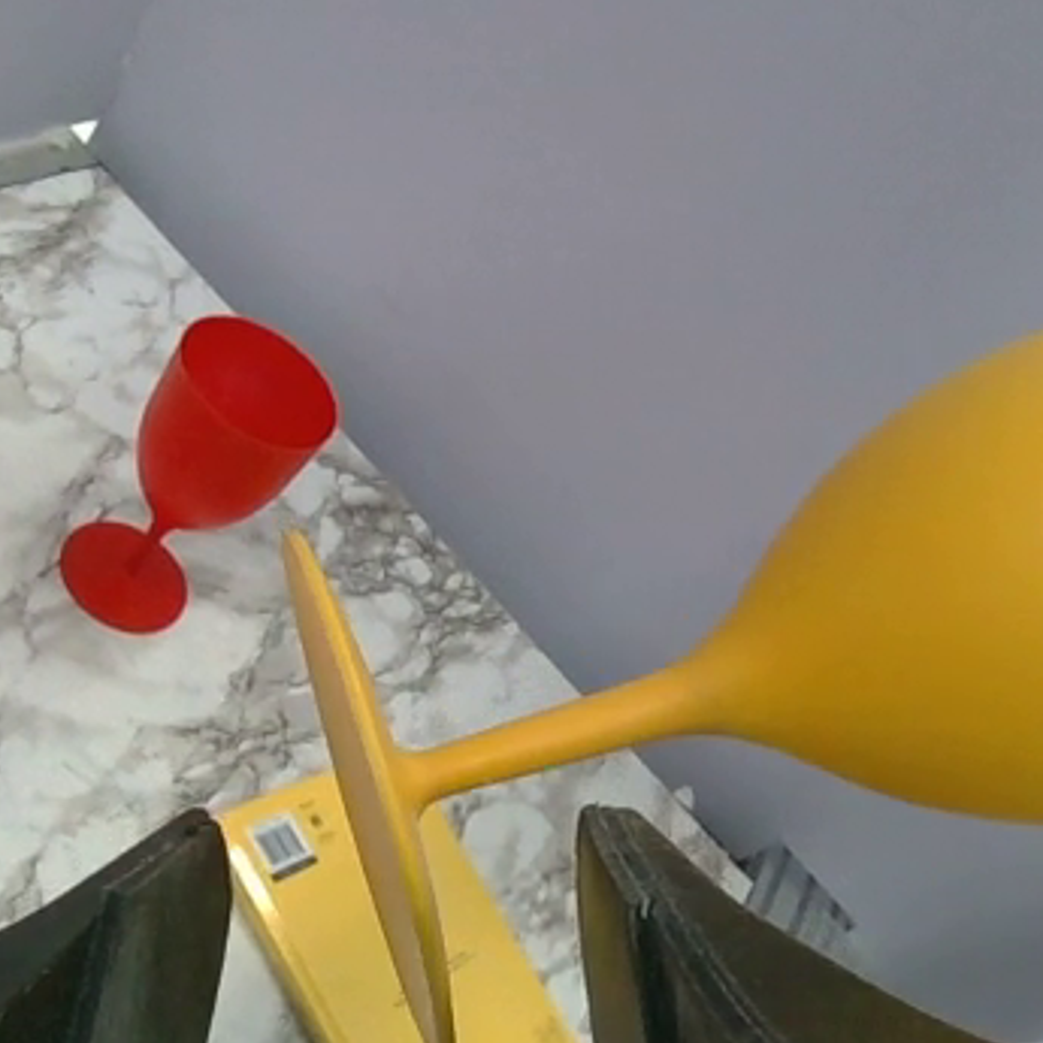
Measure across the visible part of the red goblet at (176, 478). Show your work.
Actual span: about 18.4 cm
Opposite edges: (76, 599), (291, 342)
Span in the image = sqrt((291 - 76)^2 + (599 - 342)^2) = 335 px
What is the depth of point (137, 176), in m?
0.88
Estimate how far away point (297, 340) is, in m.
0.89
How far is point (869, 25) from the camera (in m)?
0.63
